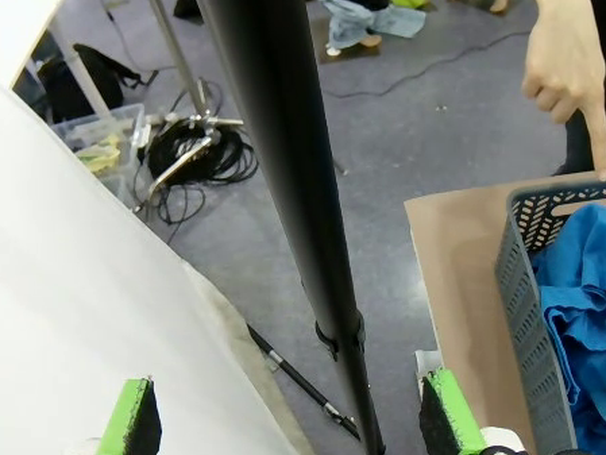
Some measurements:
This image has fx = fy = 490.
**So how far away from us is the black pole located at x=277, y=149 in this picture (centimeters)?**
15.2

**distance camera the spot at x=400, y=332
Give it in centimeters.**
144.6

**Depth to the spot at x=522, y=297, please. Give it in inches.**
18.1

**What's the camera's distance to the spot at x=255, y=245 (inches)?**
66.5

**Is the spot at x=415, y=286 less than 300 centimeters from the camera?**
yep

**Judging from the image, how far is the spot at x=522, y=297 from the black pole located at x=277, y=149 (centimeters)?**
39.6

